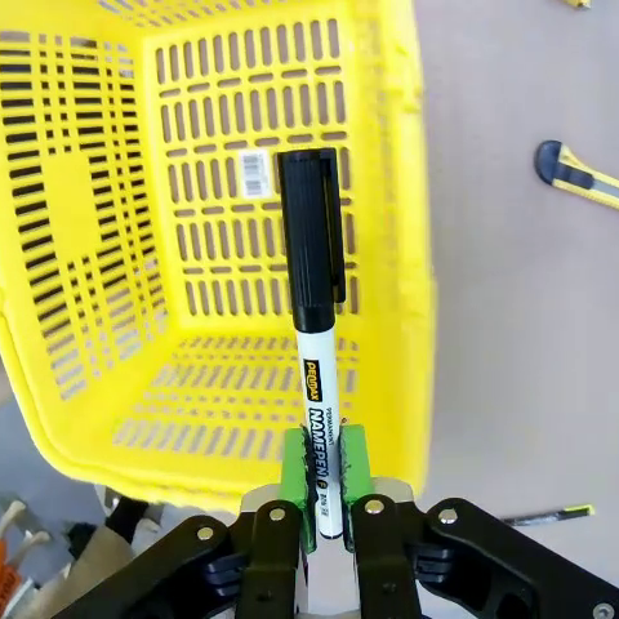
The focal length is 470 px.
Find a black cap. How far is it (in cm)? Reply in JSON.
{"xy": [307, 173], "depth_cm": 10.8}
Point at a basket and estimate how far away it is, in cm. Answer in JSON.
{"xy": [124, 125], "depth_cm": 35.3}
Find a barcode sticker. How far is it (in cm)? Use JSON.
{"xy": [255, 164], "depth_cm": 37.4}
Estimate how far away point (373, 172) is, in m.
0.340
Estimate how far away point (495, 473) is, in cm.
44.0
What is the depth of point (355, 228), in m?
0.377
